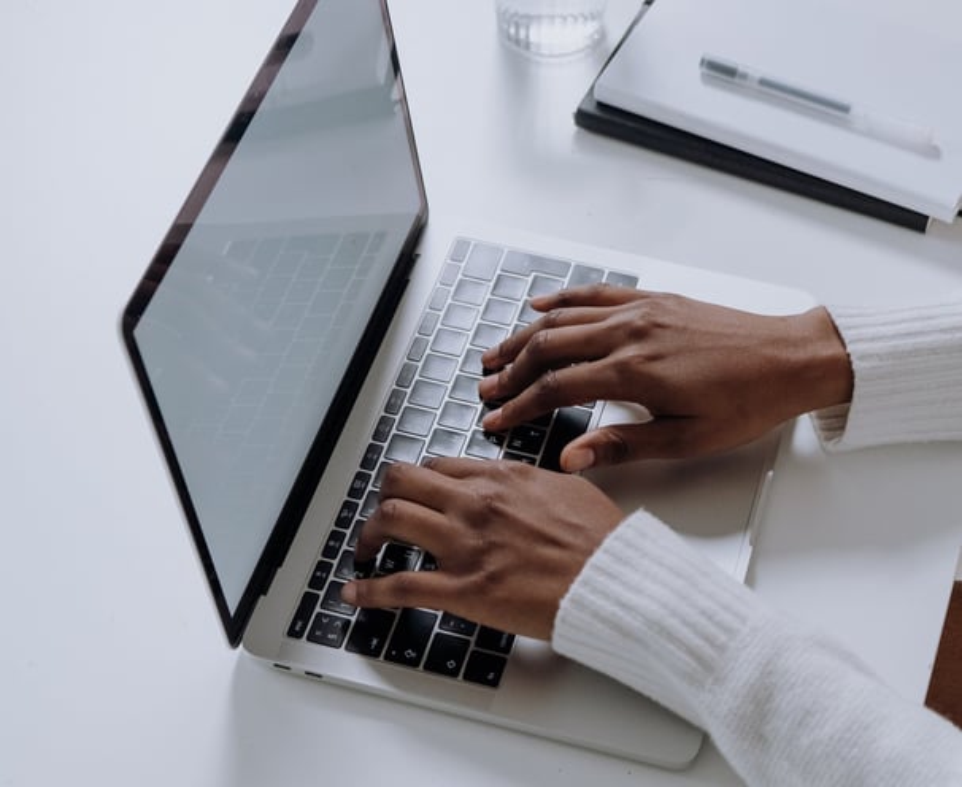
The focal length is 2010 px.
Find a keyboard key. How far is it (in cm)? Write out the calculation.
Pixel: (535, 264)
Edge pixels: (504, 261), (570, 268)
Size in pixels = √((570 − 504)² + (268 − 261)²) = 66 px
True size ≈ 3.8 cm
Distance = focal length × true size / size in pixels = 2010 × 3.8 / 66 = 115.7 cm
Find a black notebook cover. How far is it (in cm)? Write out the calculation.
Pixel: (737, 162)
Edge pixels: (575, 111), (927, 226)
Size in pixels = √((927 − 575)² + (226 − 111)²) = 370 px
True size ≈ 21.7 cm
Distance = focal length × true size / size in pixels = 2010 × 21.7 / 370 = 117.9 cm
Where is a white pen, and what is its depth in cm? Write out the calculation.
Pixel: (823, 105)
Edge pixels: (699, 64), (937, 146)
Size in pixels = √((937 − 699)² + (146 − 64)²) = 252 px
True size ≈ 14.6 cm
Distance = focal length × true size / size in pixels = 2010 × 14.6 / 252 = 116.5 cm
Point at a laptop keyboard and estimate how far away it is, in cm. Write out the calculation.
Pixel: (443, 432)
Edge pixels: (373, 657), (513, 251)
Size in pixels = √((513 − 373)² + (657 − 251)²) = 429 px
True size ≈ 22.6 cm
Distance = focal length × true size / size in pixels = 2010 × 22.6 / 429 = 105.9 cm
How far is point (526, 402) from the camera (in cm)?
104.0
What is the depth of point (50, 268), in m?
1.184
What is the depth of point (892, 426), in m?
1.035
